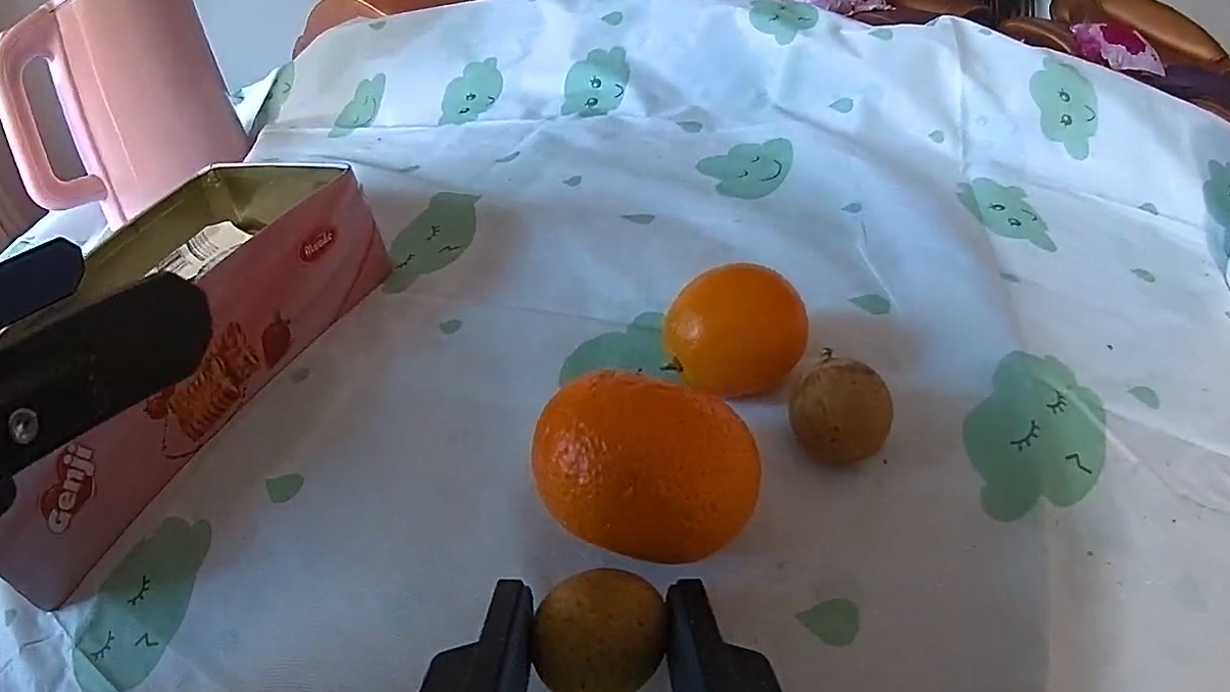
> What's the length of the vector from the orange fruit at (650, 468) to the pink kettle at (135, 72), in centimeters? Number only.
48.1
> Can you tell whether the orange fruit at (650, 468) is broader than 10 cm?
no
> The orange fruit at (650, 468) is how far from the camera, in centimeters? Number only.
10.9
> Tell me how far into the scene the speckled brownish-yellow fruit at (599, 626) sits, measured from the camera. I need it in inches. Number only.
4.3
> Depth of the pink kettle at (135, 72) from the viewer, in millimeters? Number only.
306
